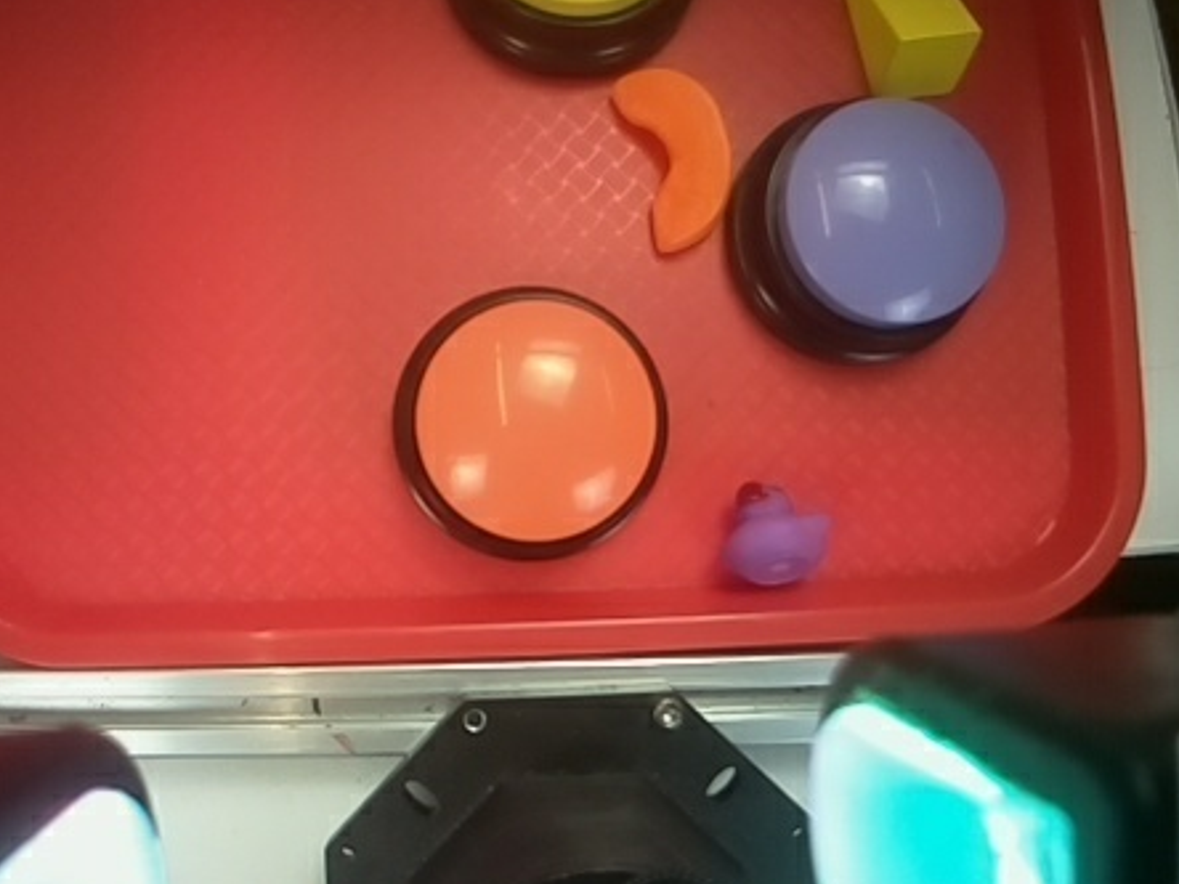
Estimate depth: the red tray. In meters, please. 0.287 metres
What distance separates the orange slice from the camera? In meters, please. 0.285 metres
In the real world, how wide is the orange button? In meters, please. 0.080 metres
